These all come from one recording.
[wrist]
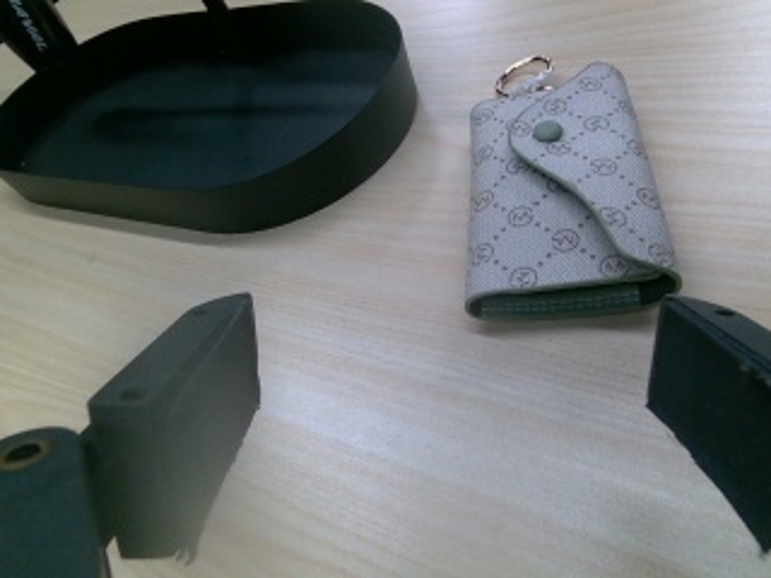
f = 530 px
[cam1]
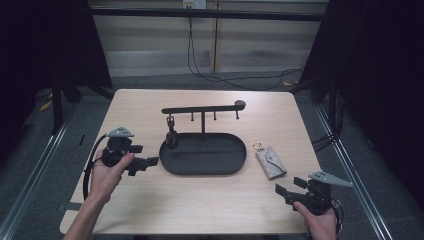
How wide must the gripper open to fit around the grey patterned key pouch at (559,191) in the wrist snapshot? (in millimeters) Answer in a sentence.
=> The estimated width of the grey patterned key pouch at (559,191) in the wrist snapshot is 62 millimetres.
